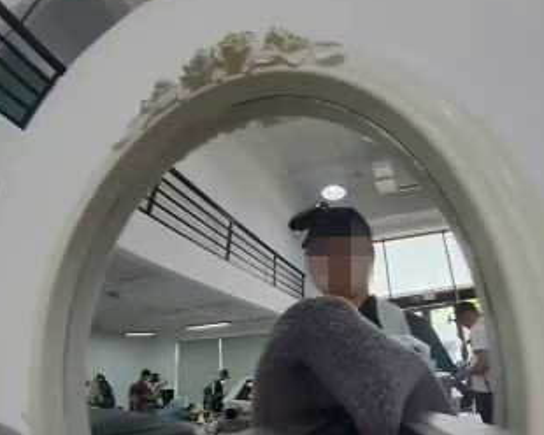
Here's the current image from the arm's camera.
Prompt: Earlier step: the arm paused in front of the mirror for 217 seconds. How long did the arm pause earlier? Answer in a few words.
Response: 217 seconds

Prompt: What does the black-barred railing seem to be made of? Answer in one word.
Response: Metal

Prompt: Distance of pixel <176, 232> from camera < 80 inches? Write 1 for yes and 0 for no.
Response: 0

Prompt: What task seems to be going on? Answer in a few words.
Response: Possibly wiping the mirror

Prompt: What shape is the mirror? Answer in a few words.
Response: Oval with an arched top

